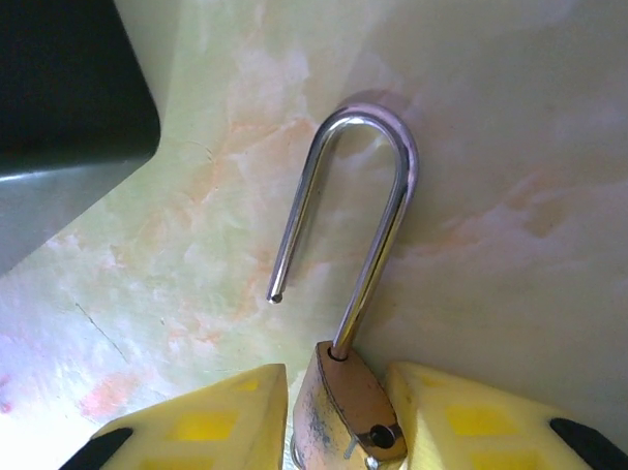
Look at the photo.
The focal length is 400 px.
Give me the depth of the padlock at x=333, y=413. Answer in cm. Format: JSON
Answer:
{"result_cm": 8.1}
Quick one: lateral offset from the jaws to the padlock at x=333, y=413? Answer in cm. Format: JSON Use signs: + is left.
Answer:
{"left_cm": 0.2}
